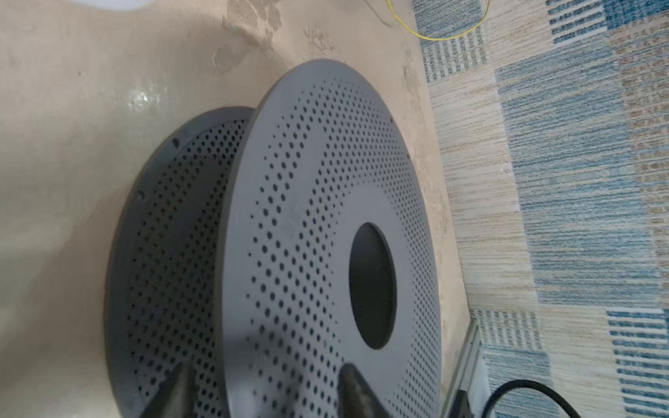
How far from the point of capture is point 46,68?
98 mm

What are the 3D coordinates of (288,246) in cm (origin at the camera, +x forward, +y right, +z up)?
(10.4, -1.6, -1.1)

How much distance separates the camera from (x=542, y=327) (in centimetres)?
68.4

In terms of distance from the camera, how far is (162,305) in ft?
0.414

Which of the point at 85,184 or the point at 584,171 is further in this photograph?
the point at 584,171

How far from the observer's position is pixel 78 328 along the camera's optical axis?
0.331 ft

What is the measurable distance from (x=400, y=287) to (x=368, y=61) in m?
0.281

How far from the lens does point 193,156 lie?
15.0 centimetres

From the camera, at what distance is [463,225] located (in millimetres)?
716

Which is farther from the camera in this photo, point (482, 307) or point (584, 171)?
point (482, 307)

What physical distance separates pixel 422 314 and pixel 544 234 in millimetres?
540

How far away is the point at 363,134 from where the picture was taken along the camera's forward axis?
171mm

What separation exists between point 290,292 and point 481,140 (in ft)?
2.154

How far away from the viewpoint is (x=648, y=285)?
61.3 centimetres

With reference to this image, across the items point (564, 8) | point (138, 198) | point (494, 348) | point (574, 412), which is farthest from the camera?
point (494, 348)

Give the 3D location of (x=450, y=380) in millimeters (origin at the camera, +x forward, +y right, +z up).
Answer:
(510, 153, -223)

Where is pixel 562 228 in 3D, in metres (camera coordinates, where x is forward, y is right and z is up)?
(0.646, 0.371, -0.029)

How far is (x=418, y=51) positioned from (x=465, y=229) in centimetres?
33.3

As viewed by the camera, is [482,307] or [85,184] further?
[482,307]

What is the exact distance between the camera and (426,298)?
22.3cm

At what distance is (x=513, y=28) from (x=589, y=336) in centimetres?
50.3

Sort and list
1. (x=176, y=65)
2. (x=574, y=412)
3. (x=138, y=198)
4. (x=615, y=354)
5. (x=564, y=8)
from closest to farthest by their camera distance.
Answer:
(x=138, y=198), (x=176, y=65), (x=574, y=412), (x=564, y=8), (x=615, y=354)

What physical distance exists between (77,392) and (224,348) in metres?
0.071
